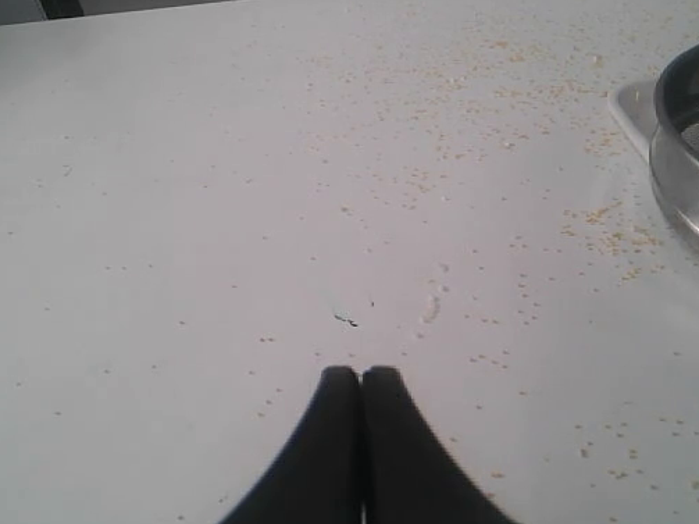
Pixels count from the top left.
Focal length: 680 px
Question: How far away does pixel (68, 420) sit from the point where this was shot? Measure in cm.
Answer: About 32 cm from the camera.

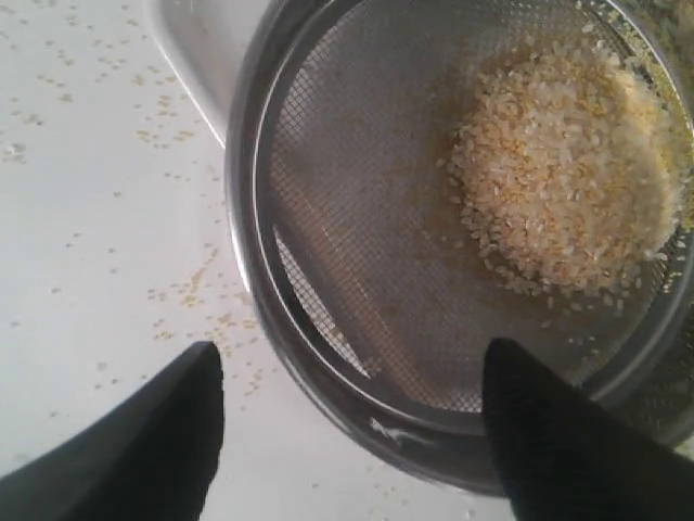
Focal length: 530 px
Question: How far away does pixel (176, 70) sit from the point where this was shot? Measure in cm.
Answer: About 21 cm from the camera.

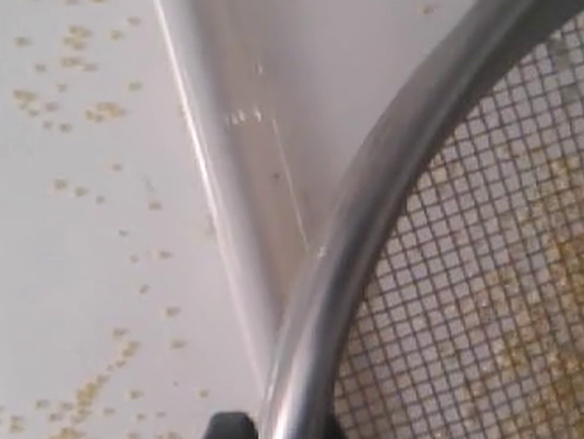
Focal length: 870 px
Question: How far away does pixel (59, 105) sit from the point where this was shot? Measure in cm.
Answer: About 18 cm from the camera.

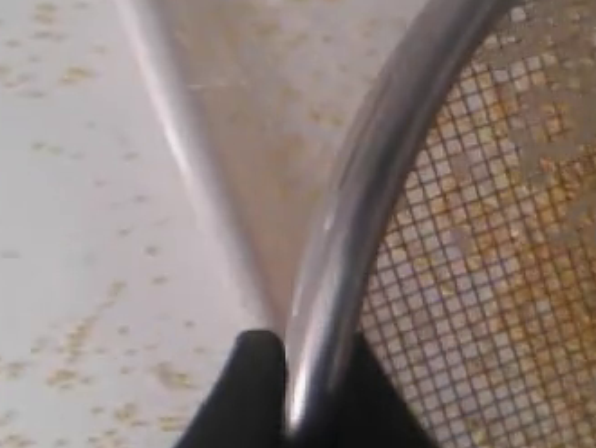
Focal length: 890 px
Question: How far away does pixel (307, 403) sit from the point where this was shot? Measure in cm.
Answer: About 10 cm from the camera.

